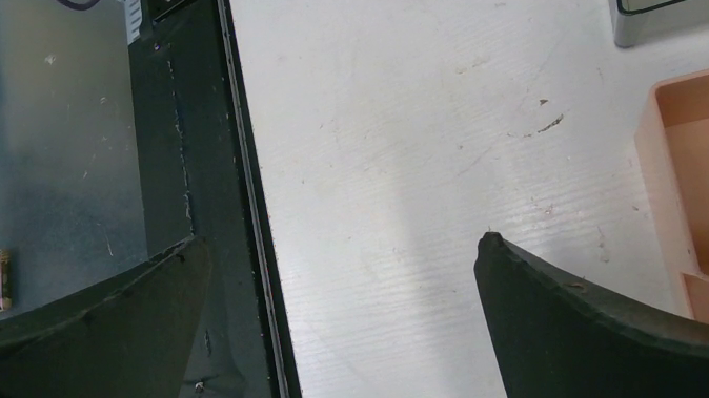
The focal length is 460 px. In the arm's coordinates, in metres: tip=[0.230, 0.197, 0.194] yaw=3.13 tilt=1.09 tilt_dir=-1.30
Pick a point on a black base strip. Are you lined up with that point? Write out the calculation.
Black base strip: pixel (183, 146)
Spot straight below the gripper: (472, 251)
Error right in the image ≈ -0.280 m
Error up in the image ≈ 0.107 m
Image right, in the arm's axes = (cos(yaw), sin(yaw)) = (cos(3.13), sin(3.13)) = (-1.000, 0.012)
Image up, in the arm's axes = (-sin(yaw), cos(yaw)) = (-0.012, -1.000)
Move = error right * image right + error up * image up = -0.280 * (-1.000, 0.012) + 0.107 * (-0.012, -1.000) = (0.279, -0.110) m
Goal = tip + move = (0.230, 0.197) + (0.279, -0.110) = (0.509, 0.087) m
Length of the move = sqrt(0.279^2 + (-0.110)^2) = 0.300 m
Lined up (within 0.02 m)? 0.300 >= 0.02, so no
